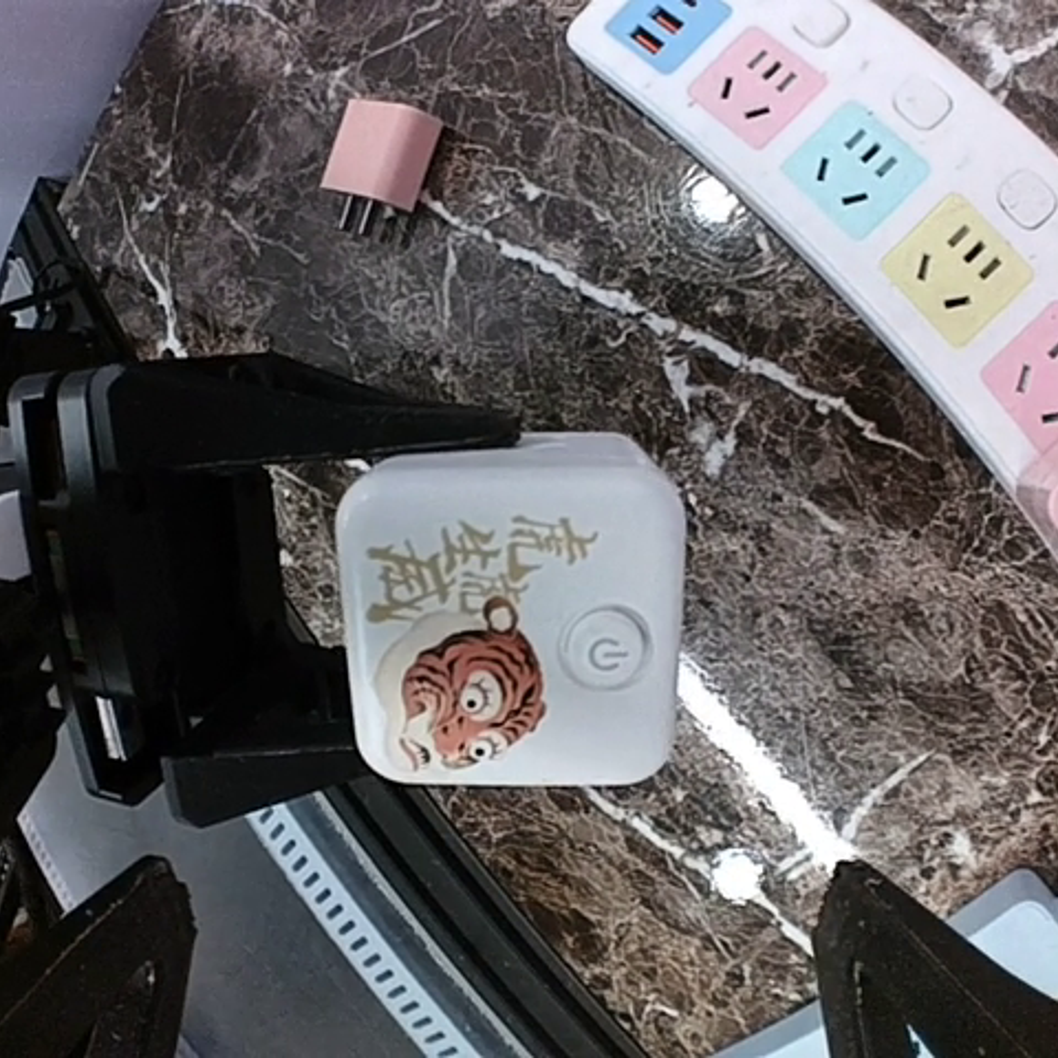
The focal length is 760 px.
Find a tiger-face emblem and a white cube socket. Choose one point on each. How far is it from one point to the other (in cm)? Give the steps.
Tiger-face emblem: pixel (472, 688), depth ≈ 12.2 cm
White cube socket: pixel (578, 519), depth ≈ 11.4 cm
Gap in the image plane ≈ 3.2 cm
Depth gap = 12.2 - 11.4 = 0.8 cm
Distance = √(gap in the image plane² + depth gap²) = √(3.2² + 0.8²) = 3.3 cm
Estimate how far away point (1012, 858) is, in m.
0.20
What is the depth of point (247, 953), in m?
0.41
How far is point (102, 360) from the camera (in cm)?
41.5
